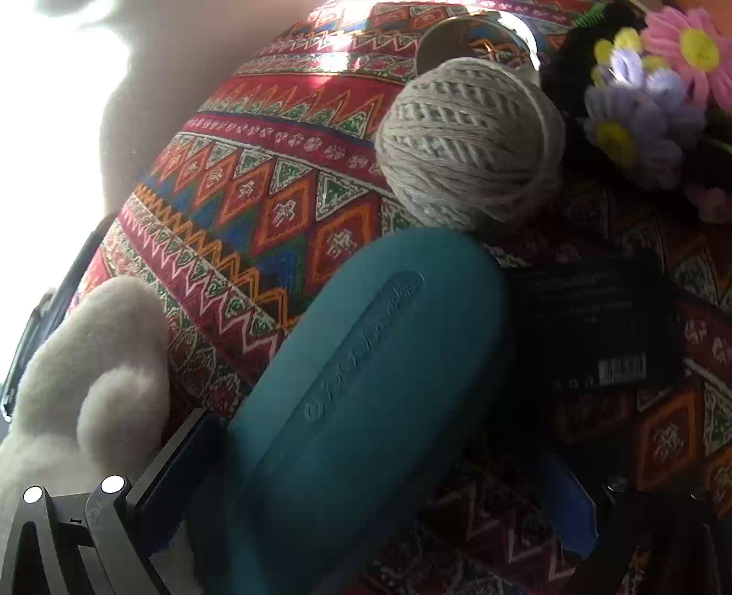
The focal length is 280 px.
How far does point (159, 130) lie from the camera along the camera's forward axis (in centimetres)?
26.9

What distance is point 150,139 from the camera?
0.871 ft

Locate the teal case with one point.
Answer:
(357, 375)

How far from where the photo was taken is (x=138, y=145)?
0.841 feet

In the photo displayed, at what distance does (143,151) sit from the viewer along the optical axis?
0.267 m
